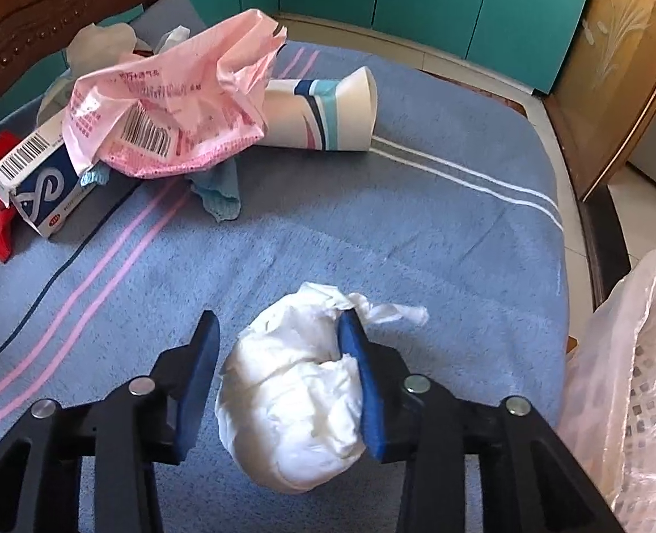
Of pixel (33,341) and the crumpled tissue at (298,391), the camera is farther from pixel (33,341).
Of pixel (275,363) and pixel (472,59), the one nearer the lens is pixel (275,363).
Pixel (276,30) lies at roughly 16.0 cm from the camera.
distance from the crumpled tissue at (298,391) to pixel (275,363) is roughly 1.2 cm
The distance between the lens and pixel (165,232) is 16.7 cm.
distance from pixel (472,59) to pixel (165,232) is roughly 151.5 cm
The distance between the lens and pixel (94,261) is 15.2 cm.
Pixel (213,226) has a depth from the camera of 17.2 cm.
